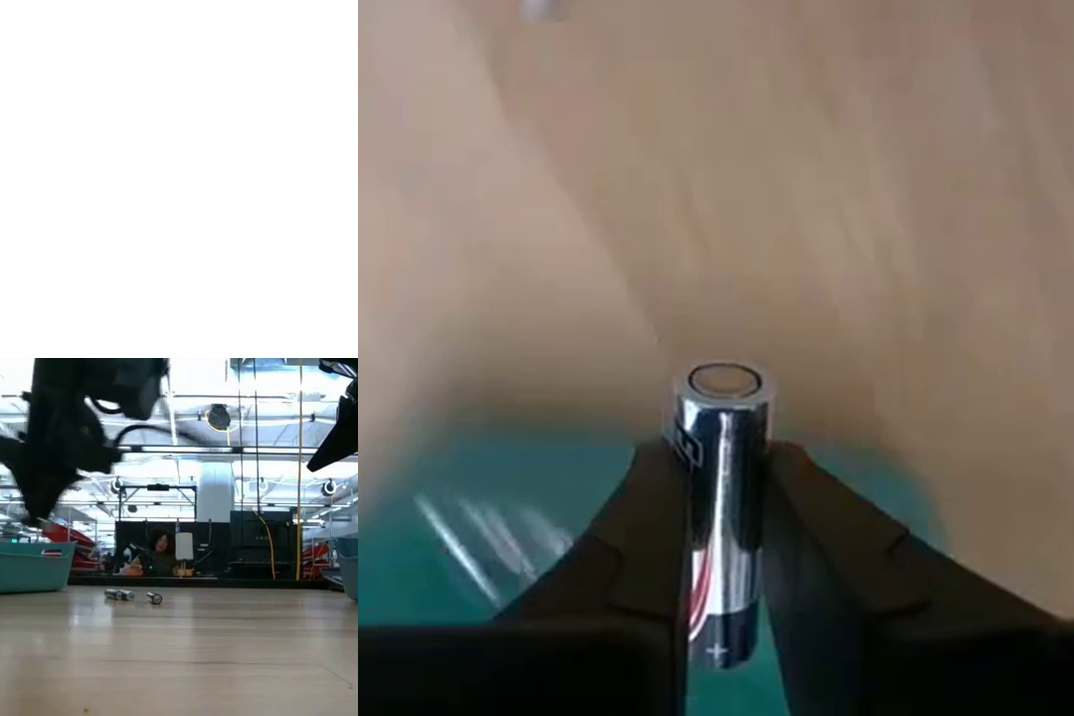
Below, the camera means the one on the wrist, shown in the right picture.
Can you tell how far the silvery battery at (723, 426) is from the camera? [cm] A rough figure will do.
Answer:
10 centimetres.
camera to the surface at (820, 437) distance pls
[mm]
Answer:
206 millimetres.
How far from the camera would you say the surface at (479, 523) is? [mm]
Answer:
261 millimetres.
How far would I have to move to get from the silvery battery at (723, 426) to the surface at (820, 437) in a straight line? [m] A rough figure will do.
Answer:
0.12 metres.
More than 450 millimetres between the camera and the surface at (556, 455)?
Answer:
Nope.
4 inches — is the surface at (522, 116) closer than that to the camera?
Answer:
Nope.
